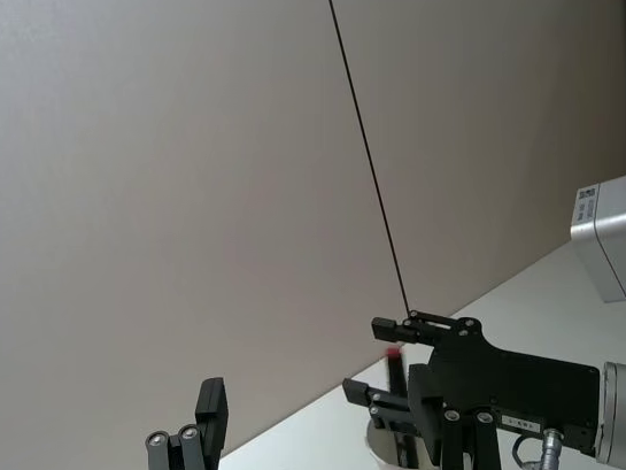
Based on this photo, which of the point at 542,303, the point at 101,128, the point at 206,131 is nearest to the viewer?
the point at 101,128

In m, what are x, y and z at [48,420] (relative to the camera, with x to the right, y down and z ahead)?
(-0.249, 0.174, 0.414)

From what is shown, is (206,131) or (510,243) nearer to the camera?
(206,131)

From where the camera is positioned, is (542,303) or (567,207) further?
(567,207)

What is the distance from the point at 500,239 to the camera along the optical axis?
72.1 centimetres

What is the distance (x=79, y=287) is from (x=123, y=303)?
0.043 meters

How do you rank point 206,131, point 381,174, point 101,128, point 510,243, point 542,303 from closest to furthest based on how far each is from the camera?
point 101,128
point 206,131
point 381,174
point 542,303
point 510,243

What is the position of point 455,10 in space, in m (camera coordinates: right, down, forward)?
(0.197, -0.310, 0.630)

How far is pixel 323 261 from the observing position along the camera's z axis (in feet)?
1.821

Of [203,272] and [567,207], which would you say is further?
[567,207]

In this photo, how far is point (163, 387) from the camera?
468 millimetres

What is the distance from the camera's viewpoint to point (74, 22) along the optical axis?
1.314 ft

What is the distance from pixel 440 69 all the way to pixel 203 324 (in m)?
0.460

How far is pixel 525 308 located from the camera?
0.653 meters

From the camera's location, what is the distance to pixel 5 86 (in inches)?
14.87

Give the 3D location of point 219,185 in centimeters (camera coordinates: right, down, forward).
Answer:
(-10.0, -5.3, 48.2)

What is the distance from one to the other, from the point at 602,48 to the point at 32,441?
1.016 meters

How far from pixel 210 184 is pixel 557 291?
52.8cm

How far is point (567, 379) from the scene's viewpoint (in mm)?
262

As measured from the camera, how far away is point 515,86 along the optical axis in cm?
70.7

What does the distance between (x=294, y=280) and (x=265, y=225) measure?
0.076 meters

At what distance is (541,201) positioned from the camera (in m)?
0.765

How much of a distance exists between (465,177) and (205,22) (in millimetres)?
417
